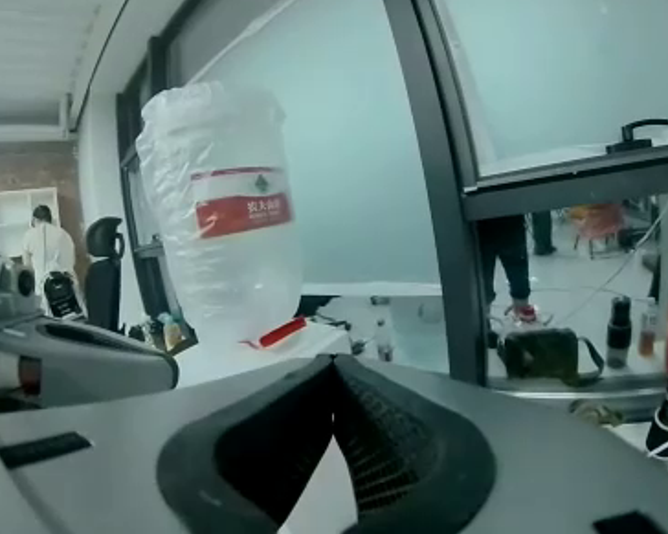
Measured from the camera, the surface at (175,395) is 8 centimeters away.
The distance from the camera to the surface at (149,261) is 224 centimeters.
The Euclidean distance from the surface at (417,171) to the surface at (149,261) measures 243 centimeters.
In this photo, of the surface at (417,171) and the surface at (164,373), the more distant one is the surface at (417,171).
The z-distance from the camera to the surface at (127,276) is 215 centimeters.
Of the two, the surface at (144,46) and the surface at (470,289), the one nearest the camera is the surface at (470,289).
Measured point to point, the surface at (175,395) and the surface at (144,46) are 259 centimeters apart.
